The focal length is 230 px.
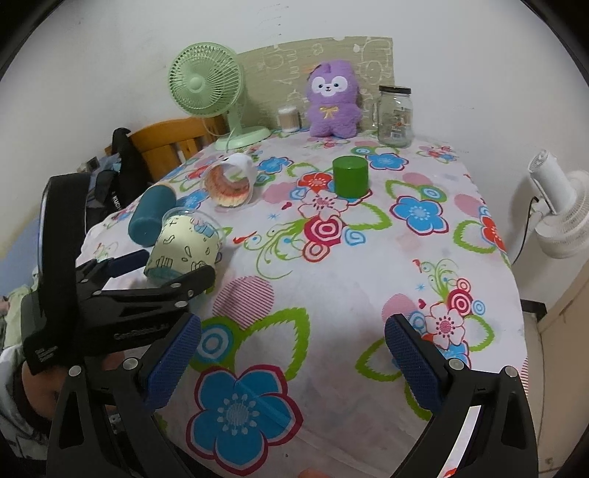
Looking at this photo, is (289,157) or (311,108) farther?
(311,108)

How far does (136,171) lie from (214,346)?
3.501 feet

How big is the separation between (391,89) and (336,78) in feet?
0.526

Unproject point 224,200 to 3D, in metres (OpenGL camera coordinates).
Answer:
(-0.105, 0.079, -0.332)

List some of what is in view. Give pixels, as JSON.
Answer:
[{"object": "white fan", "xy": [556, 213]}]

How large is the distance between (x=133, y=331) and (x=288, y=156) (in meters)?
0.436

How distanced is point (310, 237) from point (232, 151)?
1.425 feet

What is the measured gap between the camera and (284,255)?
0.785 ft

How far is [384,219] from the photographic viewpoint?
25.8cm

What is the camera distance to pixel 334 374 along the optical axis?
0.145 m

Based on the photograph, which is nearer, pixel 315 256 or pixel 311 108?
pixel 315 256

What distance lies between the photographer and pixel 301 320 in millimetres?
182

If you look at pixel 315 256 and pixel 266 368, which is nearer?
pixel 266 368

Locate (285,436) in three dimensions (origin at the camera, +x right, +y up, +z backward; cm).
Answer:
(-0.5, -12.5, -11.5)

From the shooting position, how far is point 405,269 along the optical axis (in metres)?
0.201

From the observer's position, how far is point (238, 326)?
18.5 cm

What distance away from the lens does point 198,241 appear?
197 mm

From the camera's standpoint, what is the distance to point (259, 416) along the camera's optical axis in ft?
0.420
